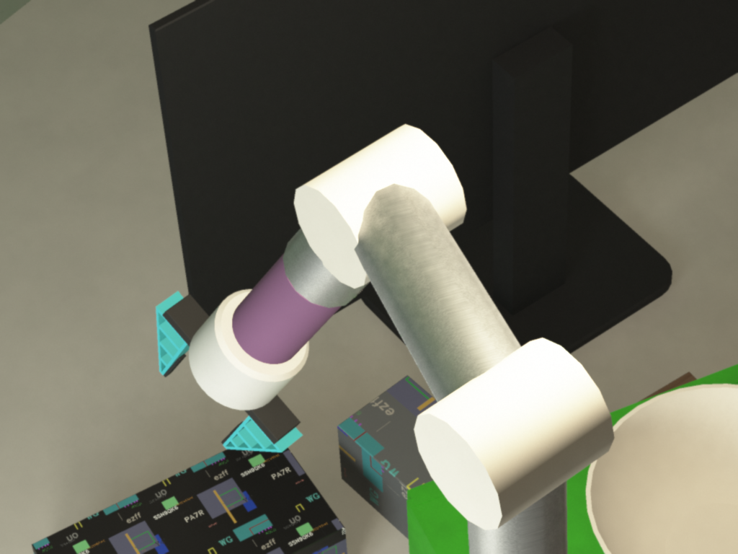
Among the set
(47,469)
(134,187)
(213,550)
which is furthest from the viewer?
(134,187)

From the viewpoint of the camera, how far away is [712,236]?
203.8 cm

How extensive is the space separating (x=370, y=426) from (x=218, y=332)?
0.474 metres

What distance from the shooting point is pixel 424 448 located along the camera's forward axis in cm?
111.0

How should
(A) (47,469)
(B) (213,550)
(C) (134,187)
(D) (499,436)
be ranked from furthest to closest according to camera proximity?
1. (C) (134,187)
2. (A) (47,469)
3. (B) (213,550)
4. (D) (499,436)

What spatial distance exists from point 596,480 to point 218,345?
0.333 meters

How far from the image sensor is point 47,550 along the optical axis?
177.9 centimetres

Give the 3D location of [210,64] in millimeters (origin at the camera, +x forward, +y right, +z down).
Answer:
(1596, -104, -139)

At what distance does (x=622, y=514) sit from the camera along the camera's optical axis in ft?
5.298

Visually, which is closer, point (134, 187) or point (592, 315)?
point (592, 315)

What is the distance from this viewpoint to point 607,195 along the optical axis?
2072 millimetres

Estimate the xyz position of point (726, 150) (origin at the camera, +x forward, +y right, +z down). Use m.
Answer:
(2.100, 0.307, -0.109)

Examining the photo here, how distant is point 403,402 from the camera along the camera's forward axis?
1850mm

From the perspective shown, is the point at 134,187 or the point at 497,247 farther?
the point at 134,187

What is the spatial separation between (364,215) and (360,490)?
662 mm

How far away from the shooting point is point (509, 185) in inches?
73.45

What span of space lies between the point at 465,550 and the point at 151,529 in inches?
10.76

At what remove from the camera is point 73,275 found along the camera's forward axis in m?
2.038

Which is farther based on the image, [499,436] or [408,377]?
[408,377]

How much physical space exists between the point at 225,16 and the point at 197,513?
407mm

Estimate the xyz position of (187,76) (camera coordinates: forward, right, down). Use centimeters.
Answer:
(158.8, -11.8, -13.0)

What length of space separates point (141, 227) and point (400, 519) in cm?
38.6

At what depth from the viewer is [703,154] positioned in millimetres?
2099
